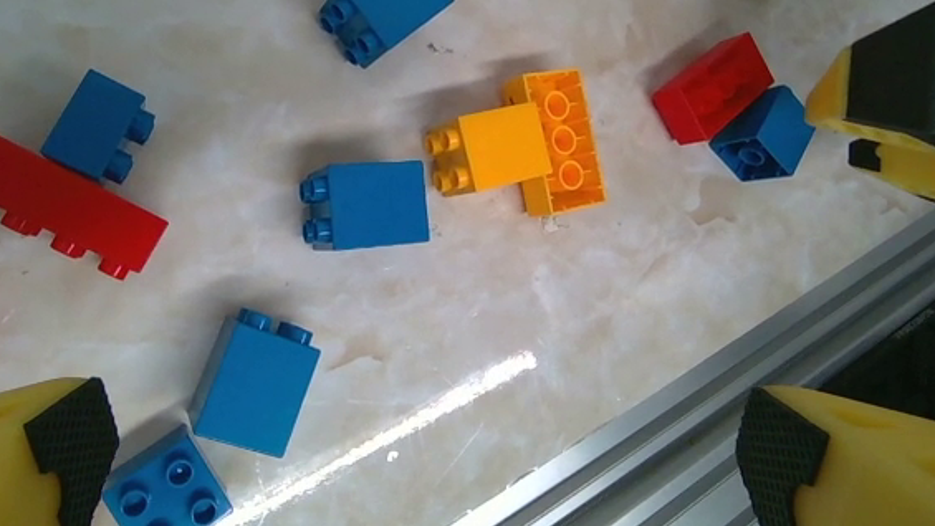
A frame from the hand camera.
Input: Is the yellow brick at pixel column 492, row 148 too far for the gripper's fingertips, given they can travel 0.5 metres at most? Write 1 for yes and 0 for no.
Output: 0
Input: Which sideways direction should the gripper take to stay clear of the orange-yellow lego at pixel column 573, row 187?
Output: left
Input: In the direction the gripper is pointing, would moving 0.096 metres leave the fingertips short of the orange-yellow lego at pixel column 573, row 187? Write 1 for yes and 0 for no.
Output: 1
